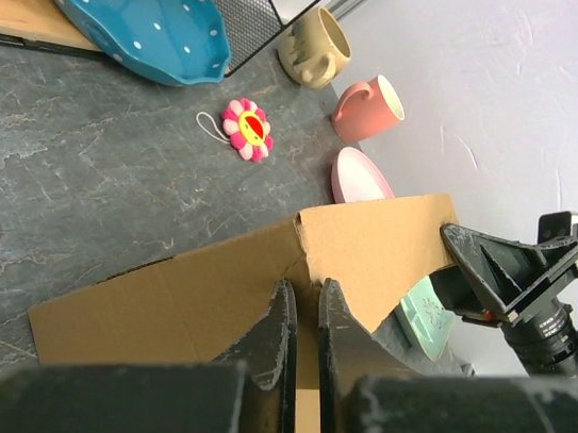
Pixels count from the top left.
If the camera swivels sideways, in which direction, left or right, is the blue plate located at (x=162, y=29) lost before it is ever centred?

right

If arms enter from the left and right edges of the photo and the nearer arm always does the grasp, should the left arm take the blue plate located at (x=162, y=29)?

yes

